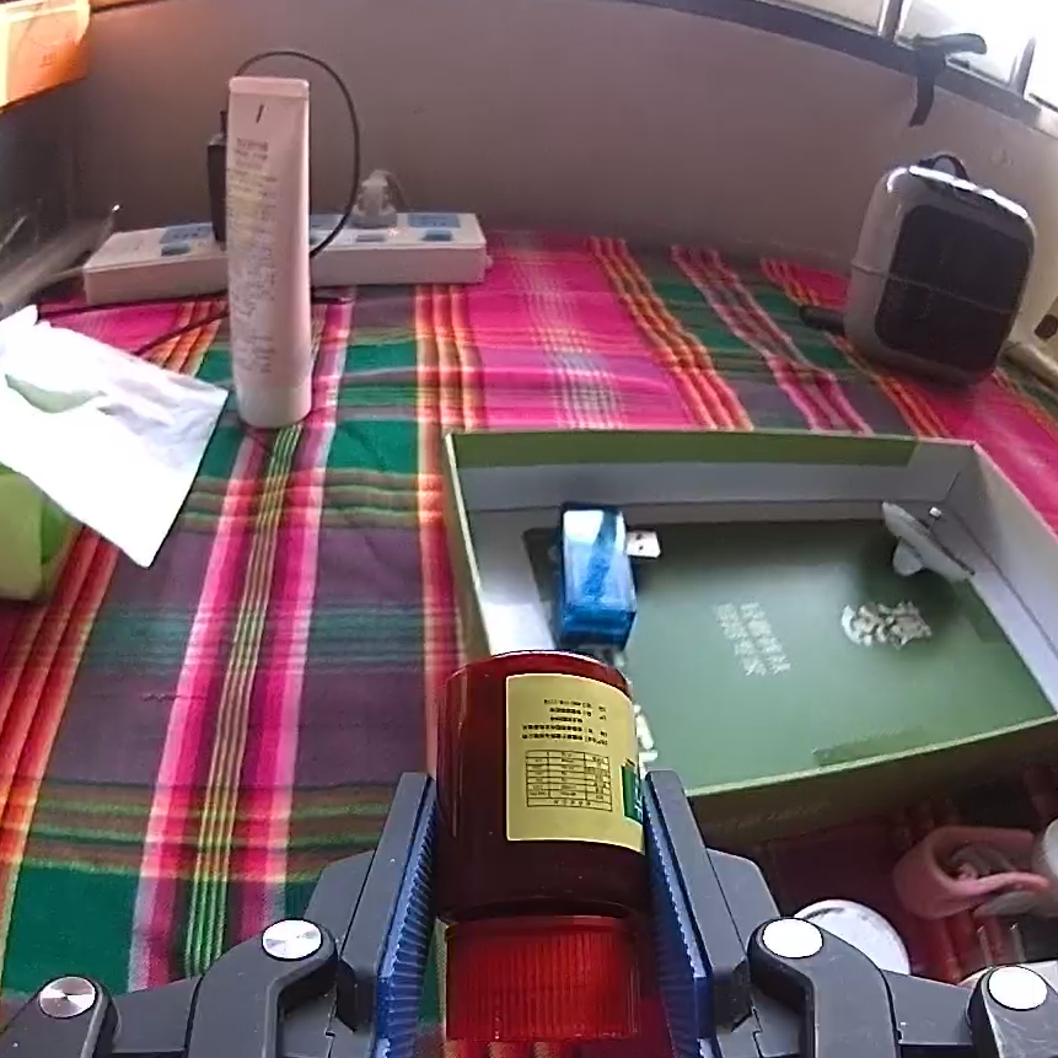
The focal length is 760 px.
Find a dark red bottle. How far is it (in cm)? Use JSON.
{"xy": [537, 853], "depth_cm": 9.5}
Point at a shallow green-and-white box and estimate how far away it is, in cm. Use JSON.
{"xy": [811, 687], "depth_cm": 23.4}
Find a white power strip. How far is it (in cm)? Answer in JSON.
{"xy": [428, 248], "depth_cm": 41.9}
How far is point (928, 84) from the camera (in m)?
0.459
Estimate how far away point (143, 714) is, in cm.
20.0
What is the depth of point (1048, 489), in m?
0.364
